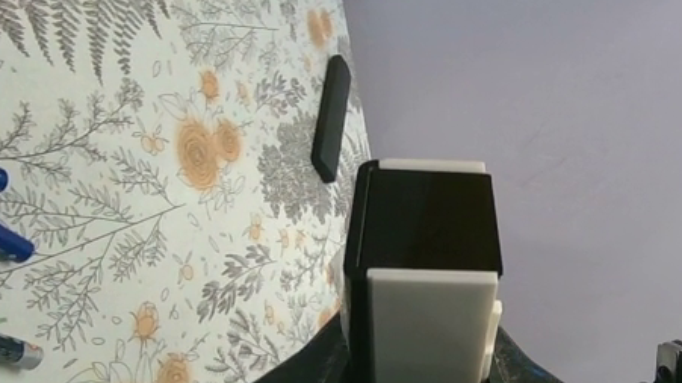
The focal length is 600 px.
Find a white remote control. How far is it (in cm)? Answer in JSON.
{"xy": [428, 318], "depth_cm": 8.7}
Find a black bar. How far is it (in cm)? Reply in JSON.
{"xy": [330, 140], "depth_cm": 58.1}
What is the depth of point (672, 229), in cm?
73.5
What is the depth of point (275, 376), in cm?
9.6
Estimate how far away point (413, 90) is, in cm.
75.9
